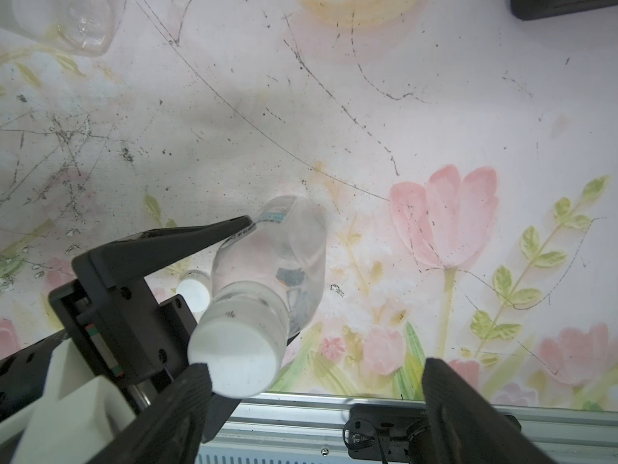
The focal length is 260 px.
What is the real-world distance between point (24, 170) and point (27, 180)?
0.034 ft

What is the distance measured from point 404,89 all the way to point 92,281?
0.856 feet

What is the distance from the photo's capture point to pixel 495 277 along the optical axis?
0.270 m

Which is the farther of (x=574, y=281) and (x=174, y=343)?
(x=574, y=281)

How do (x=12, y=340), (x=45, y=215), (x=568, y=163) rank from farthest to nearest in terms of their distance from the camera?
(x=12, y=340), (x=45, y=215), (x=568, y=163)

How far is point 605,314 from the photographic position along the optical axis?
0.890ft

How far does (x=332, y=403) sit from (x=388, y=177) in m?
0.262

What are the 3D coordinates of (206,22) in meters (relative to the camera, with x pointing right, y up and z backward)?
(-0.091, 0.173, -0.228)

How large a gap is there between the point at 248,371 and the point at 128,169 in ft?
0.827

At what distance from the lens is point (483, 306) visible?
280 mm

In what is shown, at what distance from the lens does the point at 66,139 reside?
266 millimetres

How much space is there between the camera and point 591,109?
0.728 ft

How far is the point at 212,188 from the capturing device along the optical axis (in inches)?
10.56

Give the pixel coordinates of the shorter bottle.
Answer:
[287, 248]

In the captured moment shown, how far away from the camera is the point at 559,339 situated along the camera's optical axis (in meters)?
0.283

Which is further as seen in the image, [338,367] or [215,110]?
[338,367]

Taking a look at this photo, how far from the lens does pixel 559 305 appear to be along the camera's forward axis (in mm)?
273

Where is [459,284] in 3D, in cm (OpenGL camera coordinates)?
(16.1, -5.2, -27.5)
